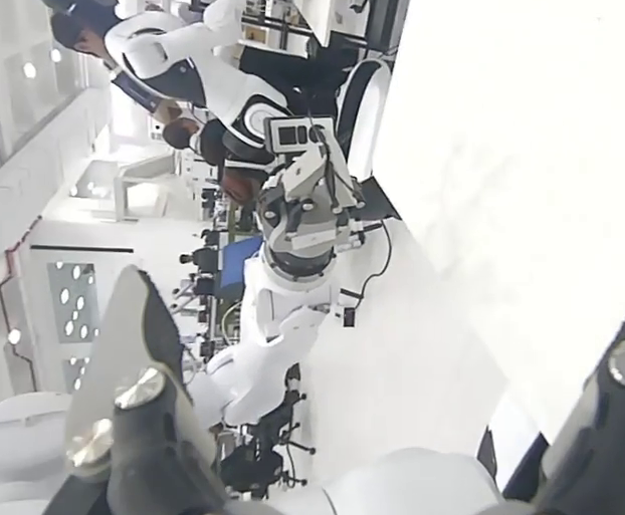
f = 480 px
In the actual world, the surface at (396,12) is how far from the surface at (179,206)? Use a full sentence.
The 3D distance between the surface at (396,12) and the surface at (179,206) comes to 410.7 cm.
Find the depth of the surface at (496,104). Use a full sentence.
The surface at (496,104) appears at a camera distance of 39.1 cm.
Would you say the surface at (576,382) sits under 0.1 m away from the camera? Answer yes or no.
No
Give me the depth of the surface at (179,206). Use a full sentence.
In camera coordinates, the surface at (179,206) has a depth of 577.9 cm.
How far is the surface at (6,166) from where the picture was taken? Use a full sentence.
The estimated depth of the surface at (6,166) from the camera is 539.2 cm.
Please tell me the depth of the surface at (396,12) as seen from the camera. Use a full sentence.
From where the picture was taken, the surface at (396,12) is about 220.5 cm away.
